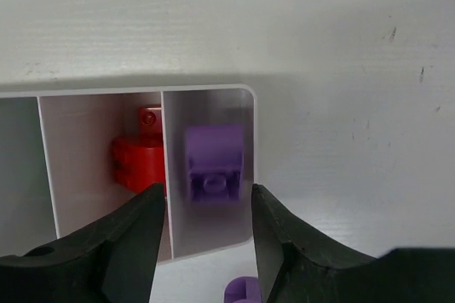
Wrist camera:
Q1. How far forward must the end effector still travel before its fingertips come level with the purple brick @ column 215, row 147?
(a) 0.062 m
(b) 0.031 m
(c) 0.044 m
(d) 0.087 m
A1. c

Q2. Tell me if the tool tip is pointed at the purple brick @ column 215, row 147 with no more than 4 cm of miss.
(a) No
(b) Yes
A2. b

